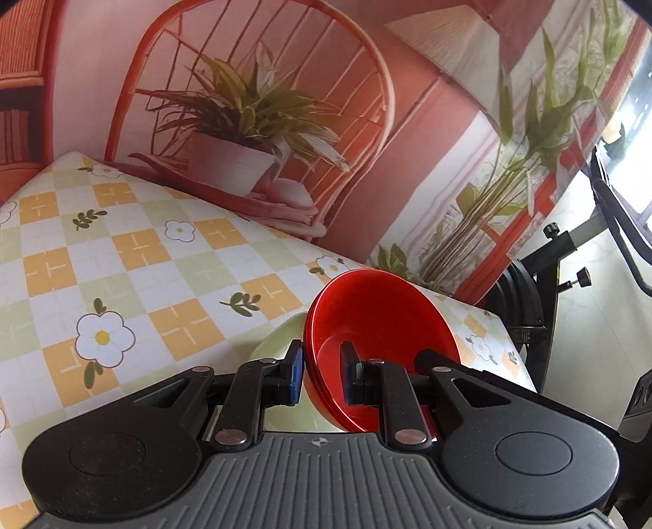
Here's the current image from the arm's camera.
What margin of depth does the spot at [158, 374] have over the spot at [171, 436]? Round it. Use a full sentence. Along the optical axis, the spot at [158, 374] is offset behind the spot at [171, 436] by 0.17 m.
Which one is deeper in the image, the spot at [364, 315] or the spot at [83, 121]? Use a full sentence. Comparing how far the spot at [83, 121] and the spot at [364, 315] are from the camera, the farther is the spot at [83, 121].
Between the spot at [469, 325] and the spot at [94, 134], which is at greater depth? Use a full sentence. Of the two, the spot at [469, 325] and the spot at [94, 134], the farther is the spot at [469, 325].
the depth at the spot at [354, 56]? Round it. Use a full sentence. The camera's distance to the spot at [354, 56] comes out to 0.37 m.
What's the spatial distance between the spot at [83, 121] and the spot at [469, 325]? Round it. Use a full sentence. As the crow flies, the spot at [83, 121] to the spot at [469, 325] is 0.83 m.
